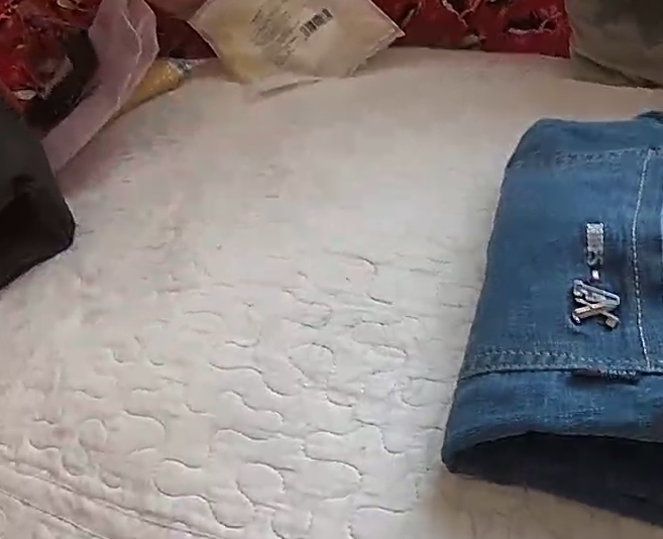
How far from the camera would you say pixel (396, 268) is? (in mm) Answer: Approx. 334 mm
In three-dimensional space, how far apart are pixel (396, 268) and pixel (19, 24)? (in mm) Answer: Approx. 710 mm
Which has the lower depth value, pixel (113, 55) or pixel (200, 259)? Answer: Pixel (200, 259)
Which is nearer to the camera, would you say: pixel (625, 198) or pixel (19, 24)? Answer: Pixel (625, 198)
How far does pixel (625, 198) sit from pixel (113, 55)? (in mm) Answer: Approx. 545 mm
